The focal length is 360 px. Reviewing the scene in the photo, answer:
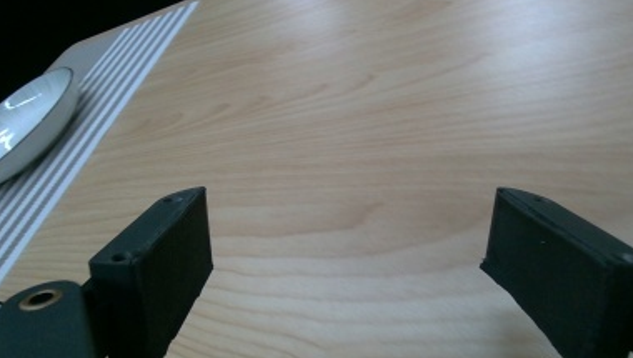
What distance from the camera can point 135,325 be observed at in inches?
2.57

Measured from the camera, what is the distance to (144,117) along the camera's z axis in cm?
33.5

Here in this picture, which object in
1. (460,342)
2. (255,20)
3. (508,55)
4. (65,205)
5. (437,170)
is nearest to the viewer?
(460,342)

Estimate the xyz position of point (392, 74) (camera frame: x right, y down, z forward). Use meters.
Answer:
(0.047, -0.065, 0.225)

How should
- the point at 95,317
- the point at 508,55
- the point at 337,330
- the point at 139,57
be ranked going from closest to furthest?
1. the point at 95,317
2. the point at 337,330
3. the point at 508,55
4. the point at 139,57

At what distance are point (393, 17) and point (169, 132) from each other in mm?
197

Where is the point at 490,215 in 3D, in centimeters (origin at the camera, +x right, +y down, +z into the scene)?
(7.1, 1.5, 14.7)

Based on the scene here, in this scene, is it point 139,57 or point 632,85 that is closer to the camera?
point 632,85

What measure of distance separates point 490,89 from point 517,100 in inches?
0.63

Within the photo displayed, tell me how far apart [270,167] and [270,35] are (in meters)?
0.160

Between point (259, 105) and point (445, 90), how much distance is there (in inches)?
5.19

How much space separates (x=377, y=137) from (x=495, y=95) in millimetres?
62

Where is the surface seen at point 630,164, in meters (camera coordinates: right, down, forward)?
(0.119, -0.006, 0.136)

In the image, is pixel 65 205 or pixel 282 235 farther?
pixel 65 205

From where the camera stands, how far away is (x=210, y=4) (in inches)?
17.58

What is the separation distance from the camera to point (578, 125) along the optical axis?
0.153 metres

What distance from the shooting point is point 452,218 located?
0.153 metres

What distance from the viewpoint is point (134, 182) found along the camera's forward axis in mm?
275

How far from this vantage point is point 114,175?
0.964 feet

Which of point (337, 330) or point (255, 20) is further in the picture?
point (255, 20)

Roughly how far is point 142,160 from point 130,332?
25.0 cm

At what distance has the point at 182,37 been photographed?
1.367ft

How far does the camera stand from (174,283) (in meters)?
0.075
